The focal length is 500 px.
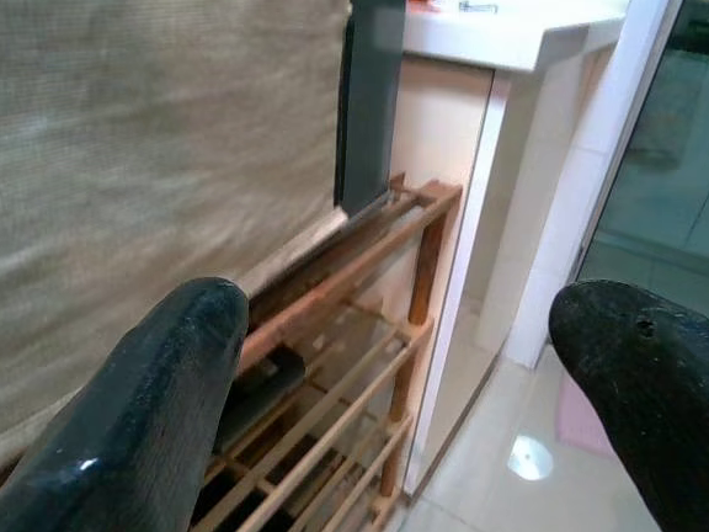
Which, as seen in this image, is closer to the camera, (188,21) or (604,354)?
(604,354)

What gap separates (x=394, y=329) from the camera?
644mm

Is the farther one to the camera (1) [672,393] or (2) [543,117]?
(2) [543,117]

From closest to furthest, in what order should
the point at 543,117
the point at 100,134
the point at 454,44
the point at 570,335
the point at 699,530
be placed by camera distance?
the point at 699,530
the point at 570,335
the point at 100,134
the point at 454,44
the point at 543,117

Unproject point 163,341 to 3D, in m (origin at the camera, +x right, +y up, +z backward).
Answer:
(-0.028, -0.011, -0.072)

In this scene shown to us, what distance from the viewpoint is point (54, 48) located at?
0.163 metres

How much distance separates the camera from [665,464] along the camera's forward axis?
7.3 cm

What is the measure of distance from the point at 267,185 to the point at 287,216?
0.108ft

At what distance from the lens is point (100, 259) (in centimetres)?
20.0

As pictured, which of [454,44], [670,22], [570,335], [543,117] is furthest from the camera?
[670,22]

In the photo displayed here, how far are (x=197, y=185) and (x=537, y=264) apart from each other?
0.938 metres

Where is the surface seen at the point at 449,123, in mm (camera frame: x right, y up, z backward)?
(101, 151, -523)

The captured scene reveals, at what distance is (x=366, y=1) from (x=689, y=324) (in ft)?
0.985

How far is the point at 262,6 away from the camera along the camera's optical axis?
0.233 meters

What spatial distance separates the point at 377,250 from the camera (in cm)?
41.7

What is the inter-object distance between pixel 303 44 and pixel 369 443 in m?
0.608

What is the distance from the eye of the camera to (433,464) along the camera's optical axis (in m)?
0.918

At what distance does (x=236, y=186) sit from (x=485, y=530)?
0.832 metres

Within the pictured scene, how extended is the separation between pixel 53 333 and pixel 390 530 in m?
0.802

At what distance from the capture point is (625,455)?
81 millimetres

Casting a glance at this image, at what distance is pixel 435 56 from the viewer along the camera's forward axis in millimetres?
487

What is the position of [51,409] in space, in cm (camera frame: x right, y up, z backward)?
(-12.5, -5.9, -20.6)

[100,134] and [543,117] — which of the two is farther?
[543,117]
